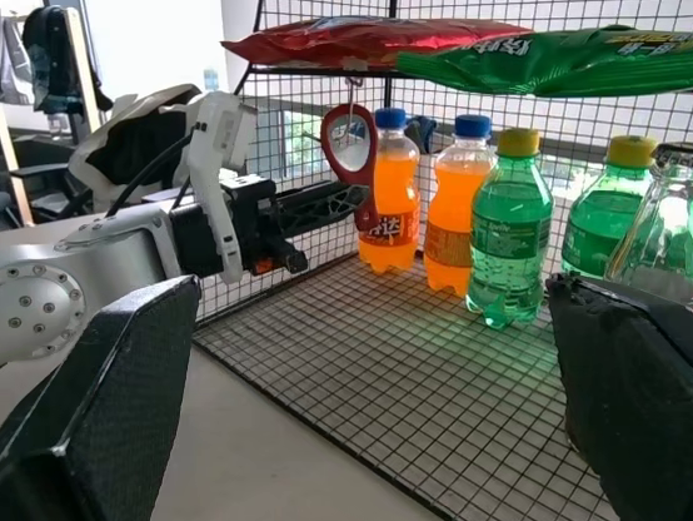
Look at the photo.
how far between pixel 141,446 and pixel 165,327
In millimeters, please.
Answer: 20
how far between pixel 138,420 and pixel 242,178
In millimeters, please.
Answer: 264
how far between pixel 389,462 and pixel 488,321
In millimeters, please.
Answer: 163
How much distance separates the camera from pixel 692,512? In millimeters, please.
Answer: 63
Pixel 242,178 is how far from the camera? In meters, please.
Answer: 0.319
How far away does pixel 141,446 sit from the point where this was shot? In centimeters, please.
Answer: 7.0
